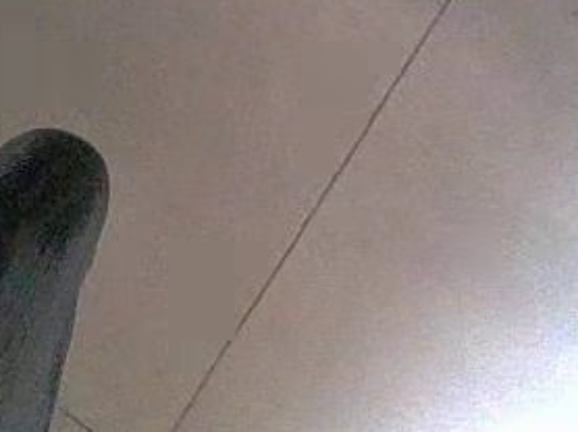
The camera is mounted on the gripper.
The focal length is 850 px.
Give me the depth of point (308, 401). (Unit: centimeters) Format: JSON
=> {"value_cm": 69.6}
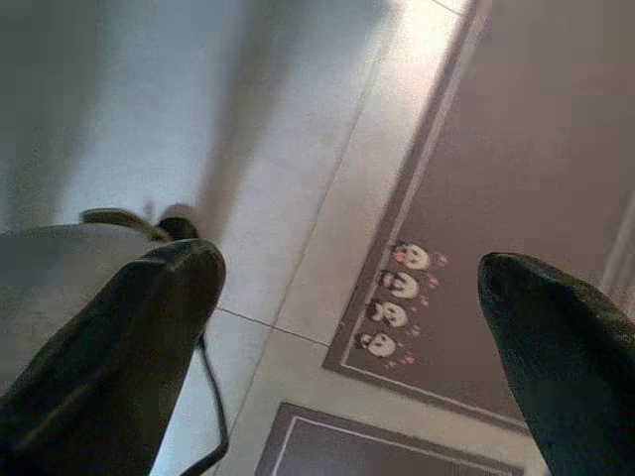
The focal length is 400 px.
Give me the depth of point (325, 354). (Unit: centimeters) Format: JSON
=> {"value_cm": 64.8}
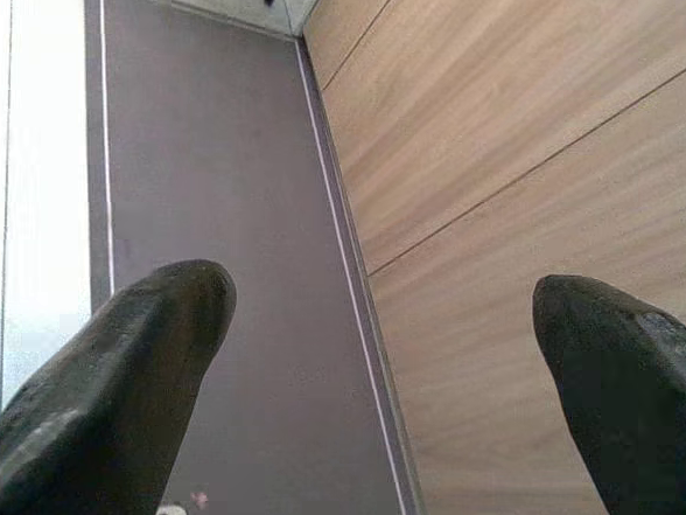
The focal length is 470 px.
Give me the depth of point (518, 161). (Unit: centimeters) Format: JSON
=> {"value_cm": 66.1}
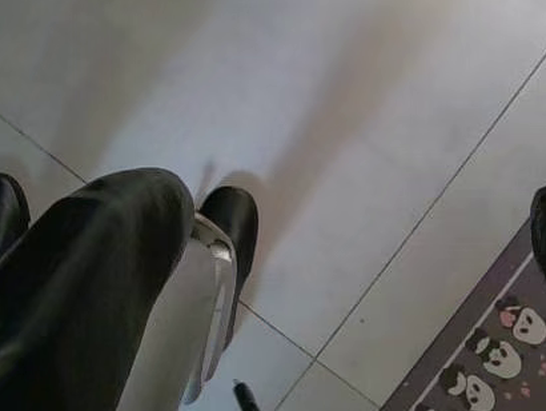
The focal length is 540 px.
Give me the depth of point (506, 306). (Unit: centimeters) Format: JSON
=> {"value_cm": 62.2}
